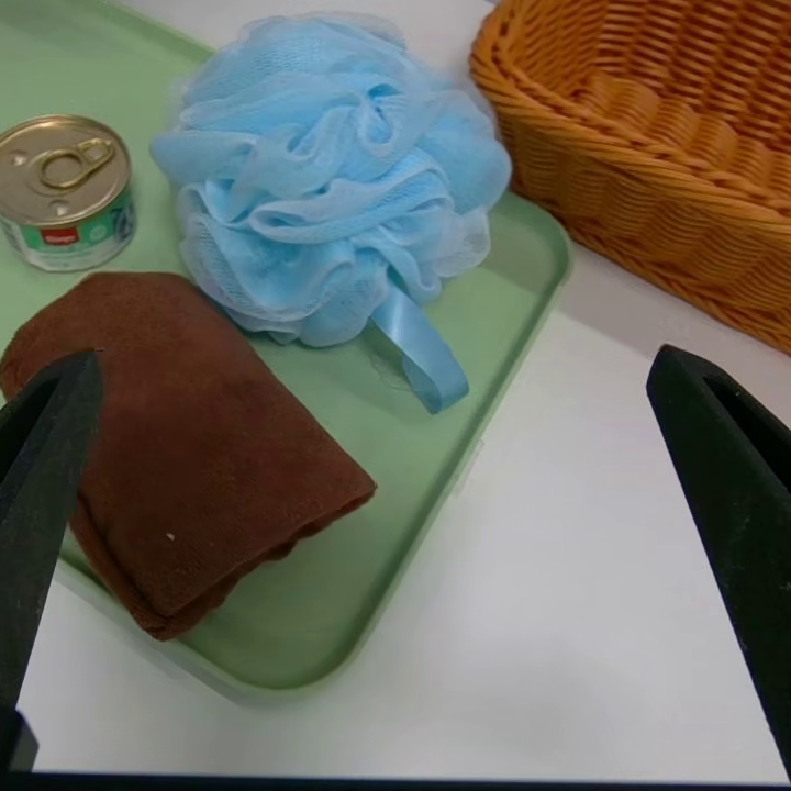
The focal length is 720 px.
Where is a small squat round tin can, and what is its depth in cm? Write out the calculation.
Pixel: (54, 166)
Endpoints: (1, 223), (129, 159)
Span in pixels = √((129 − 1)² + (223 − 159)²) = 143 px
Actual span ≈ 6.1 cm
Distance from the camera = focal length × actual span ÷ span in pixels = 720 × 6.1 ÷ 143 = 30.7 cm
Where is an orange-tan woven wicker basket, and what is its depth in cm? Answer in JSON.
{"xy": [757, 141], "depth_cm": 39.3}
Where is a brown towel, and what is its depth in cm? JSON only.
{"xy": [220, 476], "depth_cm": 22.6}
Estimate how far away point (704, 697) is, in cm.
26.0
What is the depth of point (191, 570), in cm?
21.7
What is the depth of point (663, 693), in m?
0.26
